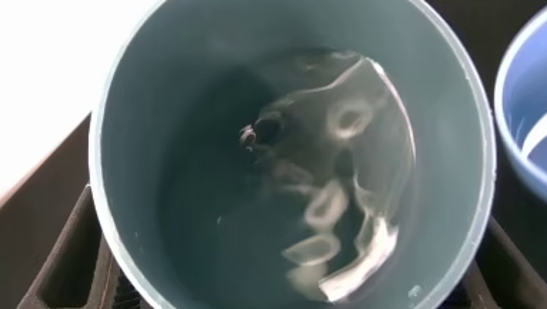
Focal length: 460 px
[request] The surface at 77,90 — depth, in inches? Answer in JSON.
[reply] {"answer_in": 15.7}
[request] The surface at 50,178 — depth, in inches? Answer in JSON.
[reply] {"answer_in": 17.1}
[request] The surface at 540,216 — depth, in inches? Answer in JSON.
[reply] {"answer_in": 9.9}
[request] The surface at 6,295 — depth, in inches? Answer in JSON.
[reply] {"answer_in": 17.3}
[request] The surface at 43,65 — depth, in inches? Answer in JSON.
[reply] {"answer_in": 14.3}
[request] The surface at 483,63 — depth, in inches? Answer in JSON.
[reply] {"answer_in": 11.2}
